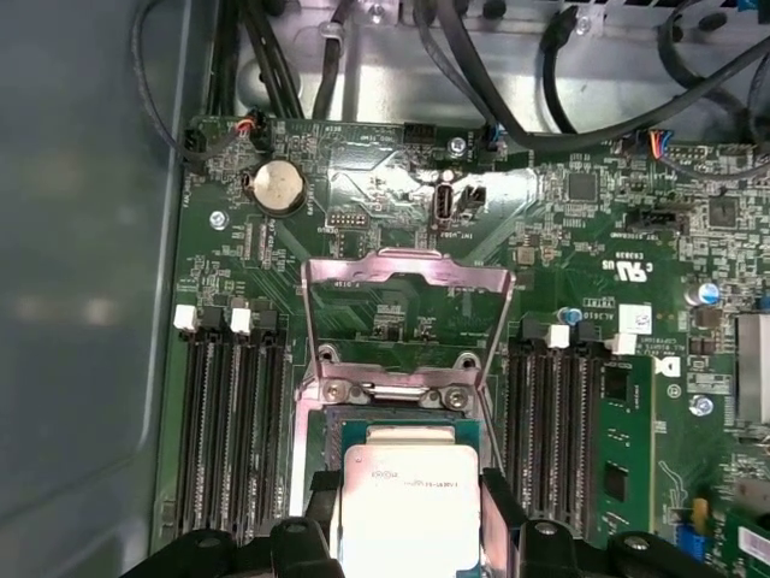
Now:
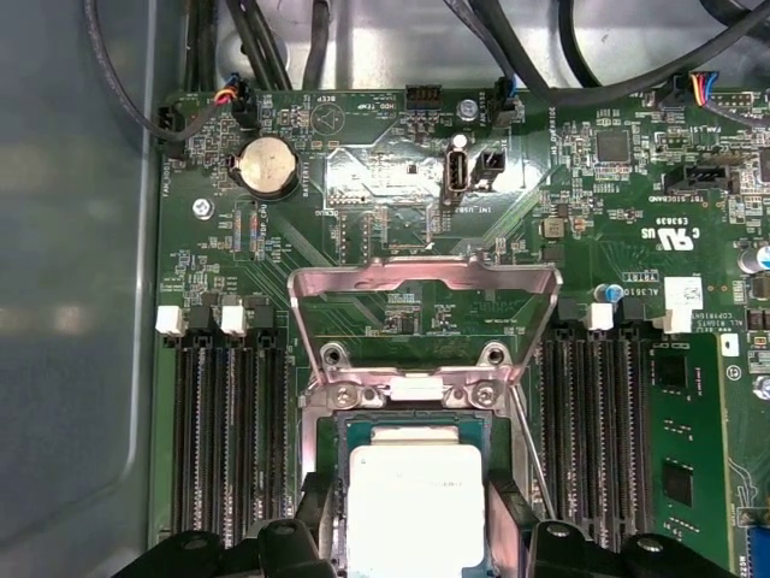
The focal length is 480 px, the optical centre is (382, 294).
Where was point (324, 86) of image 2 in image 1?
[332, 115]
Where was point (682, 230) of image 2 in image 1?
[638, 264]
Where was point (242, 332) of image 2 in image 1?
[248, 332]
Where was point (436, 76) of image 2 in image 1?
[431, 113]
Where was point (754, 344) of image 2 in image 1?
[693, 367]
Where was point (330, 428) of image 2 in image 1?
[320, 419]
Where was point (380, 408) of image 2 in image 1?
[365, 405]
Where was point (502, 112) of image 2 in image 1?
[486, 152]
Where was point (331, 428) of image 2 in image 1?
[321, 419]
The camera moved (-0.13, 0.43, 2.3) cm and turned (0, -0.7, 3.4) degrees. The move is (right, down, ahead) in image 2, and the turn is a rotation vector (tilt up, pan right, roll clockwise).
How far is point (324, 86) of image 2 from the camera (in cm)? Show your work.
Same point in image 1: (332, 115)
Lens distortion: small
Without the rotation = (332, 115) rotated by (0, 0.7, -3.4) degrees = (327, 118)
Disparity in y = 118 − 86 = 32 px
Pixels from centre = 118 − 294 = -176 px
Depth = (focal length × move down − pixels from centre × move ahead) ÷ disparity = (480 × 0.43 − (-176) × 2.3) ÷ 32 = (206.4 − (-404.8)) ÷ 32 = 611.2 ÷ 32 = 19.1 cm
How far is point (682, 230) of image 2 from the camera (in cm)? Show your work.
Same point in image 1: (638, 264)
Lens distortion: small
Without the rotation = (638, 264) rotated by (0, 0.7, -3.4) degrees = (643, 248)
Disparity in x = 643 − 682 = -39 px
Pixels from centre = 643 − 382 = 261 px
Depth = (focal length × move right − pixels from centre × move ahead) ÷ disparity = (480 × (-0.13) − 261 × 2.3) ÷ (-39) = (-62.4 − 600.3) ÷ (-39) = -662.7 ÷ (-39) = 17.0 cm
